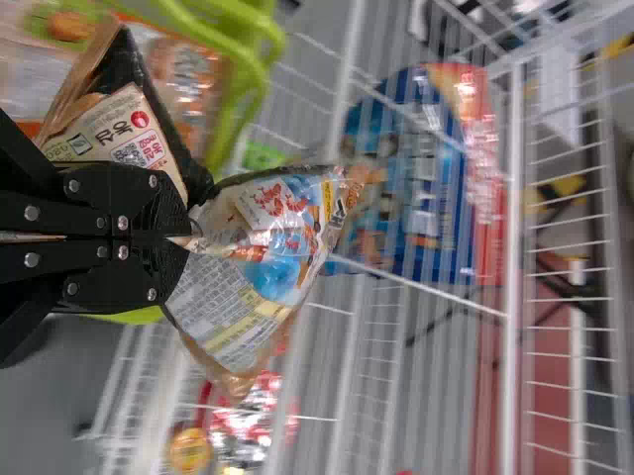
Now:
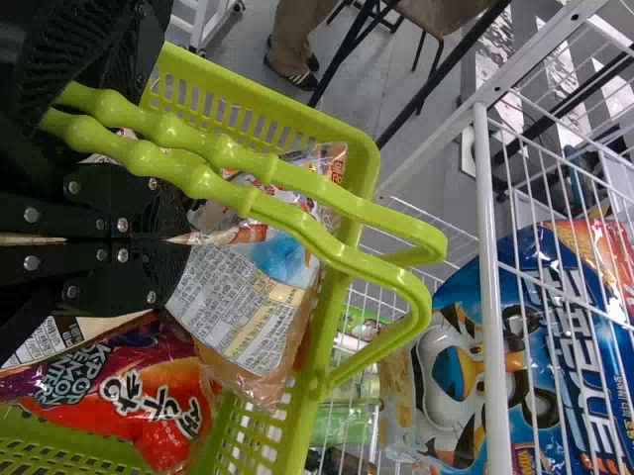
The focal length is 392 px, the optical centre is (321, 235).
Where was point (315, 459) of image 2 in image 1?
hidden
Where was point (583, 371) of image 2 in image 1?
[422, 180]
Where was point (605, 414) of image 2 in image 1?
[431, 209]
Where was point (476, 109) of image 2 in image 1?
out of view
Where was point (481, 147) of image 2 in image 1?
out of view
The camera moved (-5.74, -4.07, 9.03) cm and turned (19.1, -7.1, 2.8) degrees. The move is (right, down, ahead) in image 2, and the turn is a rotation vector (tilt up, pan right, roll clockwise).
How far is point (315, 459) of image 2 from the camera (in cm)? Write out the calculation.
Same point in image 1: hidden, so can't triangulate
Depth by eye: about 65.9 cm
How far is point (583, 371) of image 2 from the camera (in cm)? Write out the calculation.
Same point in image 1: (422, 180)
Lens distortion: small
With the camera's turn undone = (422, 180) rotated by (-19.1, 7.1, -2.8) degrees = (477, 306)
Disparity in x = 477 - 583 = -106 px
Pixels from centre = 477 - 321 = 156 px
Depth = (focal length * move right - pixels from centre * move ahead) / disparity = (392 * (-5.74) - 156 * 9.03) / (-106) = (-2250.08 - 1408.68) / (-106) = -3658.76 / (-106) = 34.5 cm
